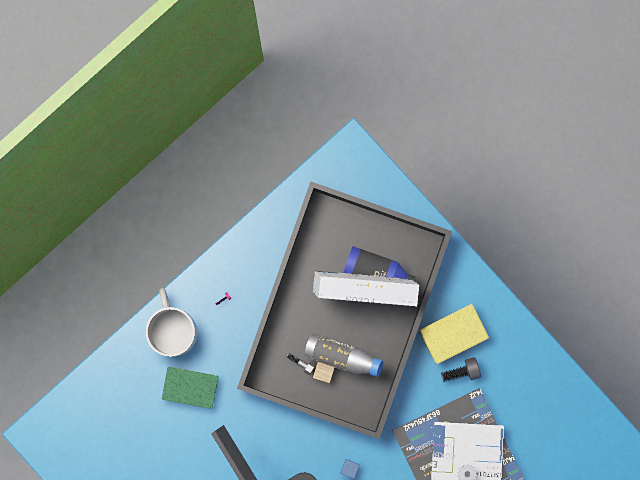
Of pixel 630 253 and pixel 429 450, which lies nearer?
pixel 429 450

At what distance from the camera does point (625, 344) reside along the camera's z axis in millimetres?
4586

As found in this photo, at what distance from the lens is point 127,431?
3773 mm

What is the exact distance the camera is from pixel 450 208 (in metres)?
4.601

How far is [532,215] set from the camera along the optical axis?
4.601 m

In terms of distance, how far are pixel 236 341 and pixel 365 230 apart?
29.9cm

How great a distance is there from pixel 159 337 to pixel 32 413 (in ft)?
0.850

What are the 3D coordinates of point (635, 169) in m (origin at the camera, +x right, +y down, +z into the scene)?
(0.675, -0.151, 4.606)

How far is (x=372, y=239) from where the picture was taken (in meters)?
3.790

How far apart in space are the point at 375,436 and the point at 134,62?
30.48 inches

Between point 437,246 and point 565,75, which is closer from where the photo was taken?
point 437,246

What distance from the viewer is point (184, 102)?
167.23 inches

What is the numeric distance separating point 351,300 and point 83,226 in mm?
1121

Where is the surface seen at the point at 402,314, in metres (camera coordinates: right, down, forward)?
(0.145, 0.131, 3.783)

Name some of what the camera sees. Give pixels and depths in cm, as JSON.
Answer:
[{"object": "box", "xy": [365, 288], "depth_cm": 363.5}, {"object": "cube", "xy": [323, 372], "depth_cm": 374.6}]

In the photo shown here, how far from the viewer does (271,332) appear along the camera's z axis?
148.84 inches

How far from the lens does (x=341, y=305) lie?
378.3cm
